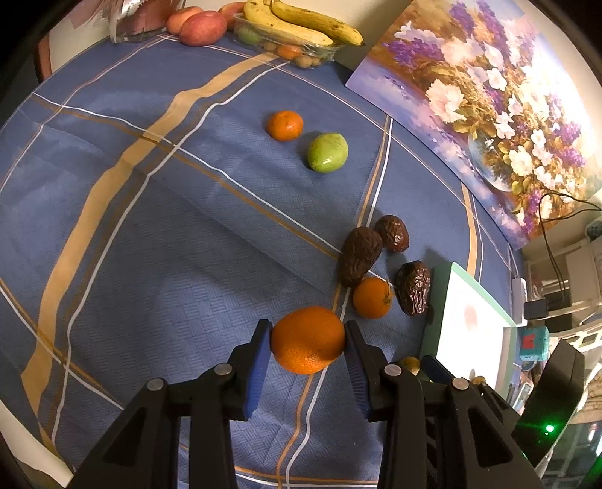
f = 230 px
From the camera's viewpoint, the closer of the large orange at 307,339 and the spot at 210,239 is the large orange at 307,339.
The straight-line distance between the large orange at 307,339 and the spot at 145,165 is 0.189 m.
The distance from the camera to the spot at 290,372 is 0.161 m.
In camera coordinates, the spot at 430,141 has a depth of 0.327 m.
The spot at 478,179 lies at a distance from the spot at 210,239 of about 0.479 m.
